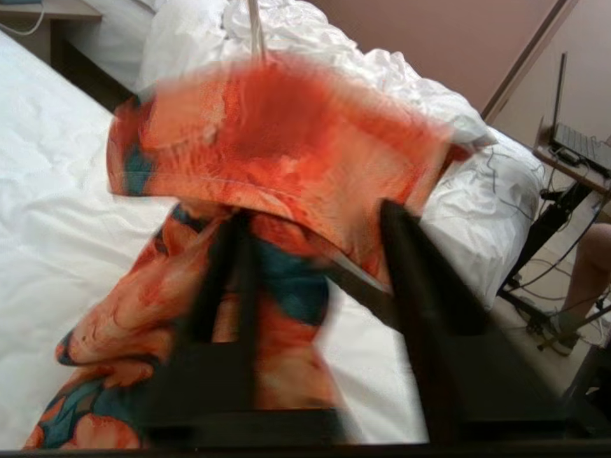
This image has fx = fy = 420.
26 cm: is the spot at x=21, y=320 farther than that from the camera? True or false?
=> True
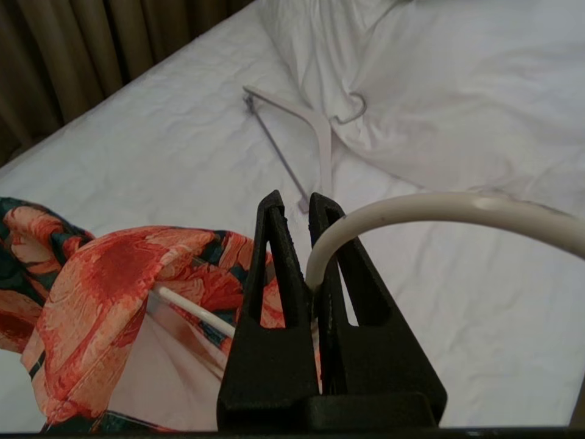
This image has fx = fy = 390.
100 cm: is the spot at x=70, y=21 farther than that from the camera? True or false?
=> True
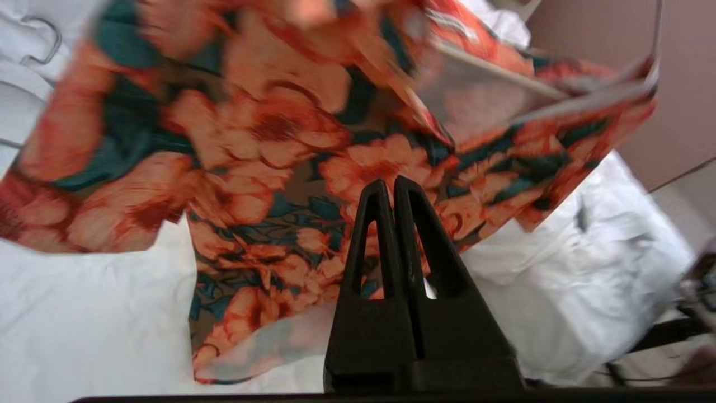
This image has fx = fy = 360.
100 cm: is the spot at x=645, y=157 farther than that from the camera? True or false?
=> True
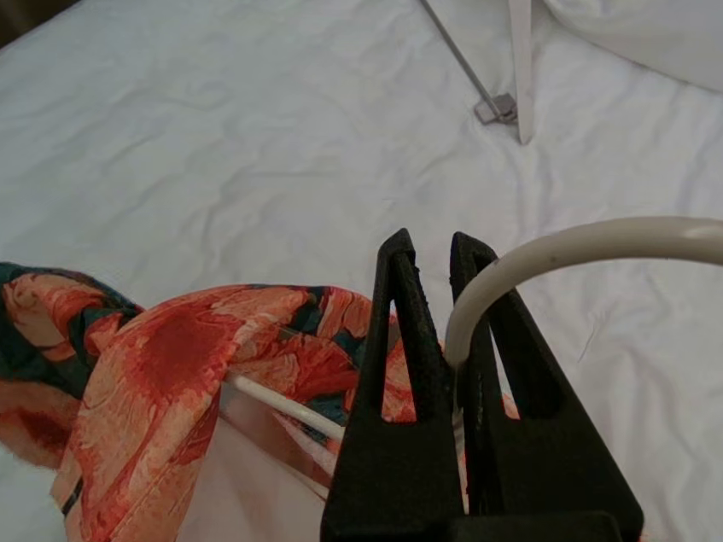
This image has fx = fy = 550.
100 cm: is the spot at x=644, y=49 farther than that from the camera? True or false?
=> False
